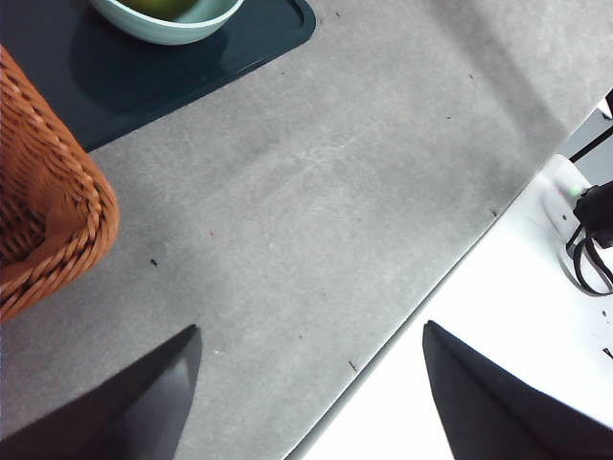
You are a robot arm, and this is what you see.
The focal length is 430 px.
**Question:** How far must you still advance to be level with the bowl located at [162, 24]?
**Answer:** ~0.197 metres.

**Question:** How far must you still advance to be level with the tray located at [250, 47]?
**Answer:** ~0.290 metres.

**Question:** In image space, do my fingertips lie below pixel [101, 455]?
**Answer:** No.

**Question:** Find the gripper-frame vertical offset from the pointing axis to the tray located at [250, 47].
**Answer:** Up: 0.087 metres.

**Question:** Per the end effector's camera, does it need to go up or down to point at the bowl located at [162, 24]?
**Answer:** Up.

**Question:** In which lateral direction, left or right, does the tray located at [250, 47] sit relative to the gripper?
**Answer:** Left.

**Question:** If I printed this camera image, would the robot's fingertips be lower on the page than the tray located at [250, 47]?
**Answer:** Yes.

